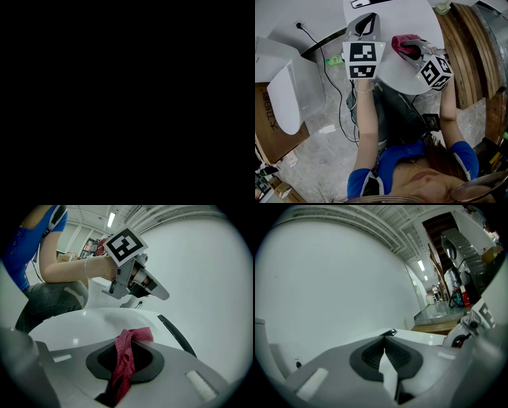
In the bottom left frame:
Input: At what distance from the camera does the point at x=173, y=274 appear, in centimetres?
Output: 47.5 cm
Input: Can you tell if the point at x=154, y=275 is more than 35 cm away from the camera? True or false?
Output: True
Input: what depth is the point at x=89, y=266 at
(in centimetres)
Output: 11.4 cm
